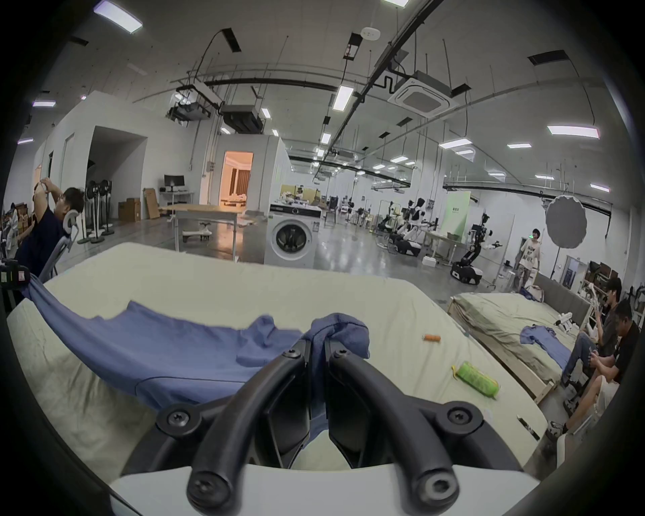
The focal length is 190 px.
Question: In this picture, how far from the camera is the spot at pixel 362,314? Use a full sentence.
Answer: The depth of the spot at pixel 362,314 is 0.71 m.

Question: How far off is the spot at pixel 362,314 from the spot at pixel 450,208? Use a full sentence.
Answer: A straight line from the spot at pixel 450,208 to the spot at pixel 362,314 would be 5.72 m long.

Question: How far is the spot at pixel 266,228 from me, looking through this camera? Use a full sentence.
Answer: The range from the camera to the spot at pixel 266,228 is 5.19 m.

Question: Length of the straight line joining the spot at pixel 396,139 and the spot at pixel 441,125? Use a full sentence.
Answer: The segment joining the spot at pixel 396,139 and the spot at pixel 441,125 has a length of 2.21 m.

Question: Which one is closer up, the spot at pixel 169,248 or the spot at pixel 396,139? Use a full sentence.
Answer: In the comparison between the spot at pixel 169,248 and the spot at pixel 396,139, the closer to the camera is the spot at pixel 169,248.

